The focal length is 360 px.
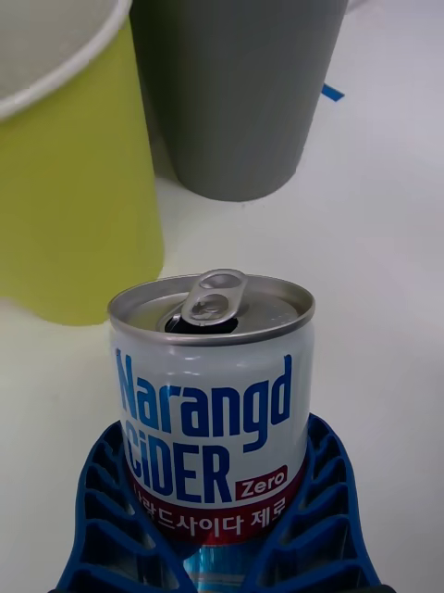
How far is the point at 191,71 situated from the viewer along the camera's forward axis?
281mm

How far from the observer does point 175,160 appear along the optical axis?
16.06 inches

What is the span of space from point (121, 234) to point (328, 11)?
0.227 metres

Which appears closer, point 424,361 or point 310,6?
point 310,6

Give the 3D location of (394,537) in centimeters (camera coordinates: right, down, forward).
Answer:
(11.9, 16.4, 24.7)

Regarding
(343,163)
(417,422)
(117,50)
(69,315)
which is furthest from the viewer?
(343,163)

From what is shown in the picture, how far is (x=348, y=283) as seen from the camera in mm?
358

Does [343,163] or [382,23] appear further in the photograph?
[382,23]

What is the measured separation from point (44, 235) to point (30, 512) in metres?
0.217

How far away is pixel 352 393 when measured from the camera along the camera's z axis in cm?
30.6

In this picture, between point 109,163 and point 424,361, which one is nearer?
point 109,163

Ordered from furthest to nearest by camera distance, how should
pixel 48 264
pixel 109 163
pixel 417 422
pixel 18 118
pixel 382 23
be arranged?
pixel 382 23 > pixel 417 422 > pixel 48 264 > pixel 109 163 > pixel 18 118

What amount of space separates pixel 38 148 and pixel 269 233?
265mm

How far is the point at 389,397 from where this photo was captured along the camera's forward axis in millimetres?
299

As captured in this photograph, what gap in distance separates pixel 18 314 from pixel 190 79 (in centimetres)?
27.2

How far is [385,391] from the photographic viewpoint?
0.993 ft

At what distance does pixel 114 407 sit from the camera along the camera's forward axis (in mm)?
316

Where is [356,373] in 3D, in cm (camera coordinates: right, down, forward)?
(11.8, 6.5, 31.4)

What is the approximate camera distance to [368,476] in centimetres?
27.2

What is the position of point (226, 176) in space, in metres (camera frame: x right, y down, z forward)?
(0.006, -0.129, 0.385)

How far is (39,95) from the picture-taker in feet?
0.501

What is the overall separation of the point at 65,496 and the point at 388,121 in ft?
1.781

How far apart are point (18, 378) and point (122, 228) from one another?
18.1 centimetres
